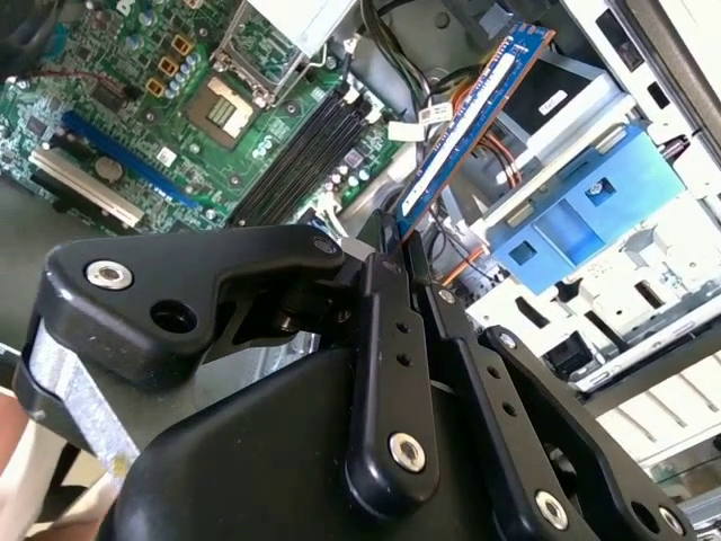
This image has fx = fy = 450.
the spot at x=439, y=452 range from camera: 8 centimeters.
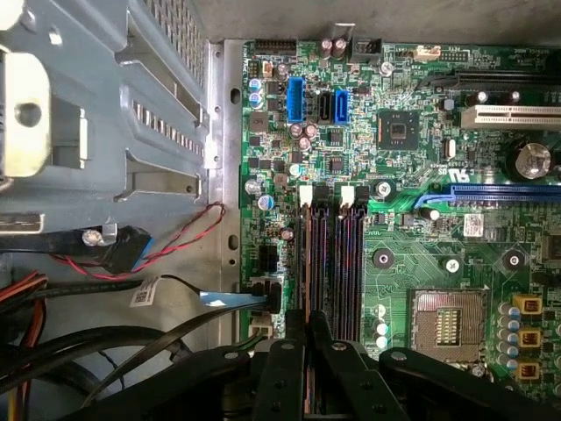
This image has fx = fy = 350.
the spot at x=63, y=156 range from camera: 6 centimeters.
